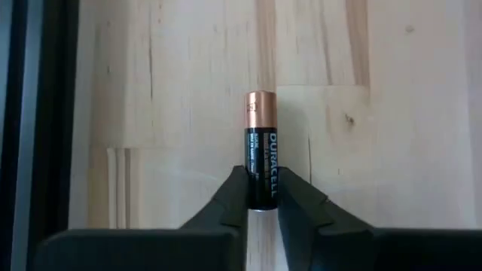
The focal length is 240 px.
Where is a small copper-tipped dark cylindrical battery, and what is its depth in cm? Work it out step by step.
Location: (260, 100)
Edge pixels: (259, 91), (263, 210)
Span in pixels = √((263 − 259)² + (210 − 91)²) = 119 px
True span ≈ 4.2 cm
Distance = focal length × true span / span in pixels = 240 × 4.2 / 119 = 8.5 cm
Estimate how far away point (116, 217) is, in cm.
9.3
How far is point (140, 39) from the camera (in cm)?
9.4
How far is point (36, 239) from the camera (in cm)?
9.1
